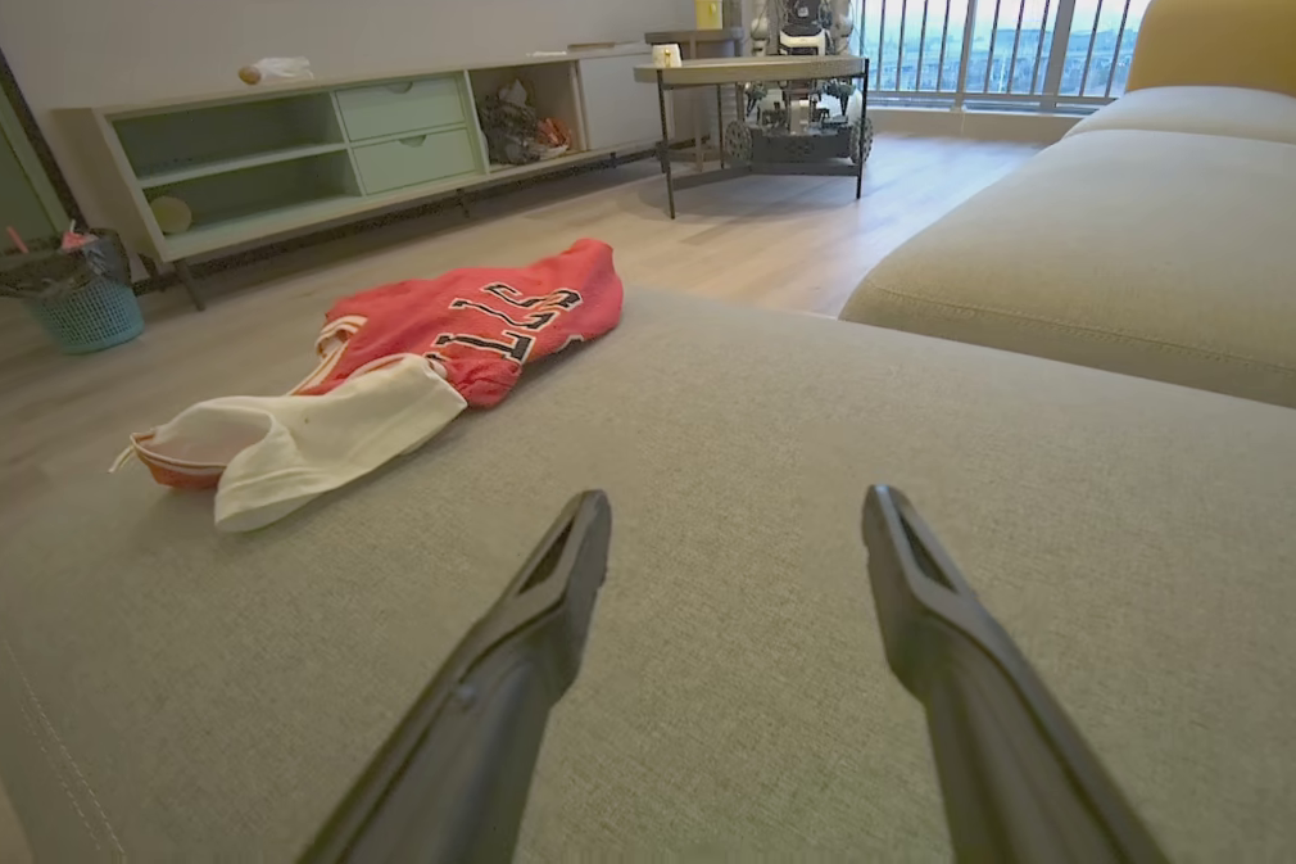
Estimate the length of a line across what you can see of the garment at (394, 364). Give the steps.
Real span ≈ 30.9 cm
Opposite edges: (174, 485), (608, 248)
Span in the image = sqrt((608 - 174)^2 + (485 - 248)^2) = 494 px
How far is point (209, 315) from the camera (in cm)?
167.7
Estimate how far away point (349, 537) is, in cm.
28.7
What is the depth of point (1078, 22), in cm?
314.7
